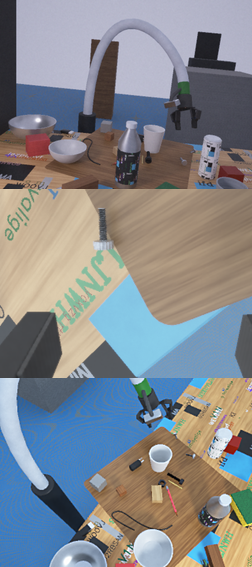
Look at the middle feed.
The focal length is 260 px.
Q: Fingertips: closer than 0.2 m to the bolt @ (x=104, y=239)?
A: yes
